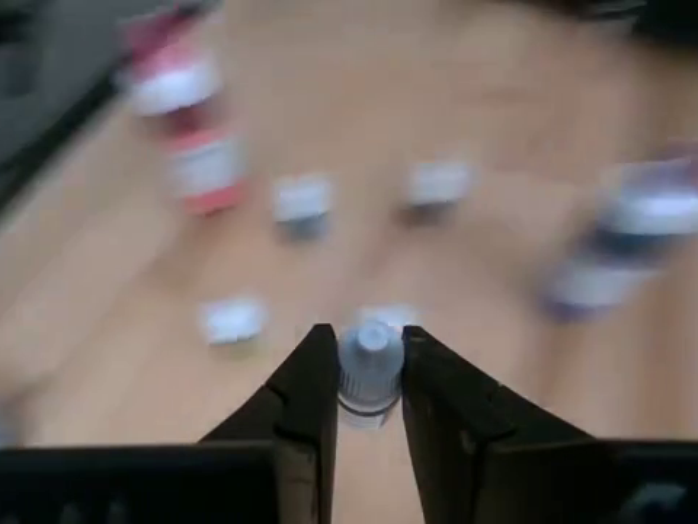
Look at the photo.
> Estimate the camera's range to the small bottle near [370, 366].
Approximately 3.6 inches.
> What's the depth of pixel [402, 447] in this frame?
Approximately 8.8 inches.
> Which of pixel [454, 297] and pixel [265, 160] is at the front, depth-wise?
Pixel [454, 297].
